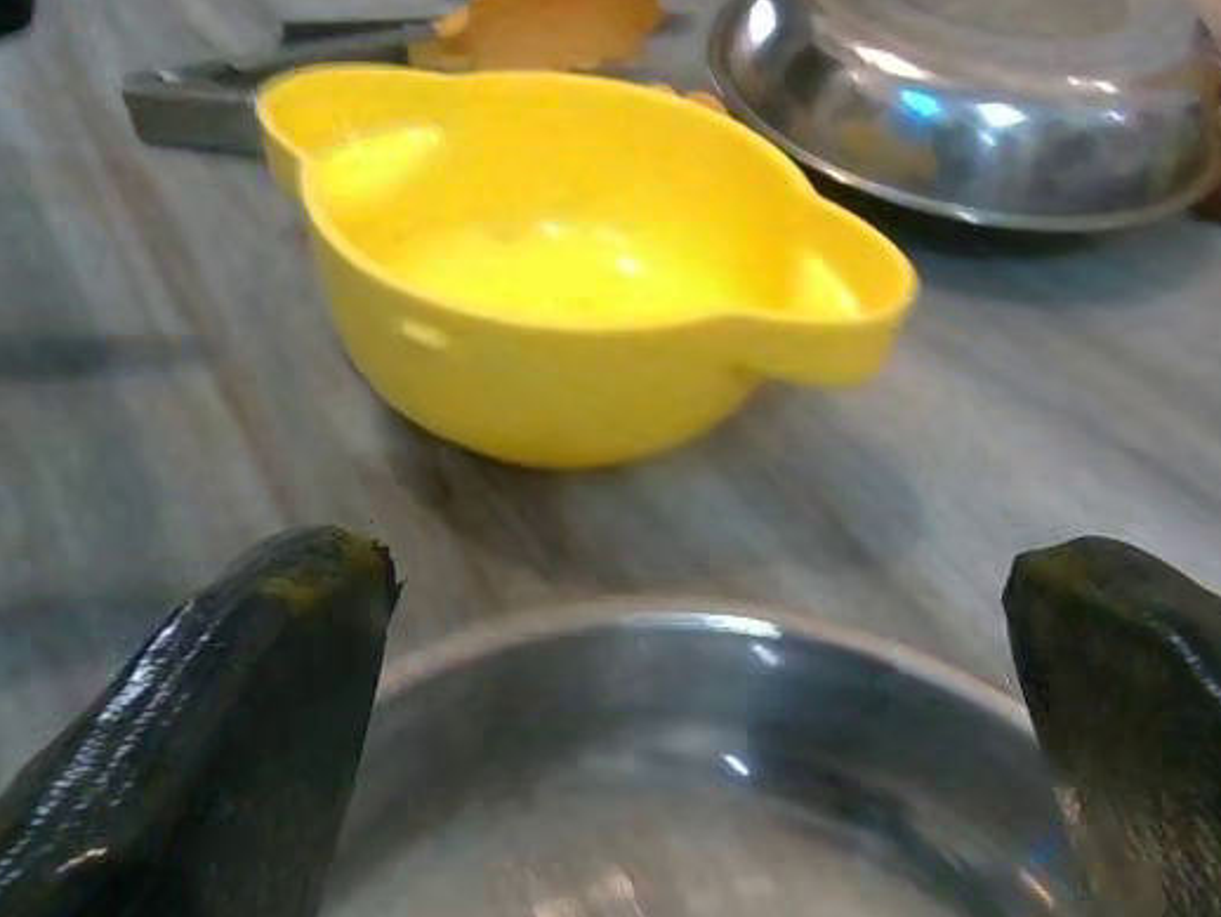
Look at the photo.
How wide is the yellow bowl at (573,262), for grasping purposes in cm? It measures about 11.1 cm.
